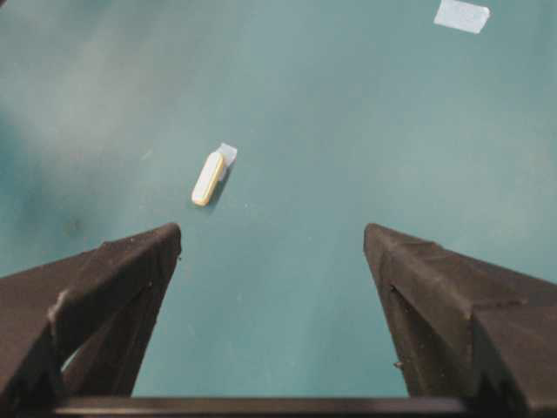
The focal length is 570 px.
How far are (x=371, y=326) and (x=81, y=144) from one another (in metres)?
0.16

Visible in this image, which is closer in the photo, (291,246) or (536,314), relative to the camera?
(536,314)

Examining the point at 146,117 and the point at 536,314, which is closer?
the point at 536,314

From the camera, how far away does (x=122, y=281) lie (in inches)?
4.62

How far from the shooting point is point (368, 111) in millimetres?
284

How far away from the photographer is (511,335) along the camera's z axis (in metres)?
0.08

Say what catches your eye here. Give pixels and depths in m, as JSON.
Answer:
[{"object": "rod", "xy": [206, 178], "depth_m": 0.260}]

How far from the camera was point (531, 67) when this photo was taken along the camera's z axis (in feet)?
0.98

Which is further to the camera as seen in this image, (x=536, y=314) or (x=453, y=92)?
(x=453, y=92)

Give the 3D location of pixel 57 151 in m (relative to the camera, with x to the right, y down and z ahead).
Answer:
(-0.102, -0.031, 0.266)

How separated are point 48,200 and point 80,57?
7.6cm

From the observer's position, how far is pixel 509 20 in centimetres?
30.7

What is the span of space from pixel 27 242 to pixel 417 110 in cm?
19.7

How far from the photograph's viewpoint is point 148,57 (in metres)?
0.28

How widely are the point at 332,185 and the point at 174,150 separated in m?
0.08

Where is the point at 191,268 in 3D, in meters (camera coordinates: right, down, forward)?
(-0.038, 0.023, 0.254)

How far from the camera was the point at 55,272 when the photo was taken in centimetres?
11.1

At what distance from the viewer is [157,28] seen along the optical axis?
290mm
